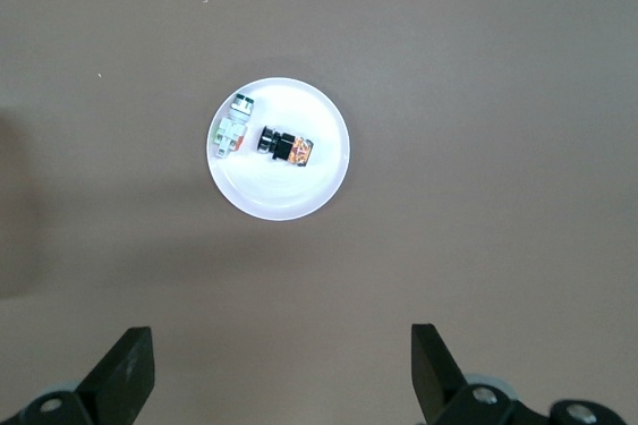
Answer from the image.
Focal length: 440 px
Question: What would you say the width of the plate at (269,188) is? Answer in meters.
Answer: 0.184 m

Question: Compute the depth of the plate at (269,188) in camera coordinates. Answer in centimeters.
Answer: 58.6 cm

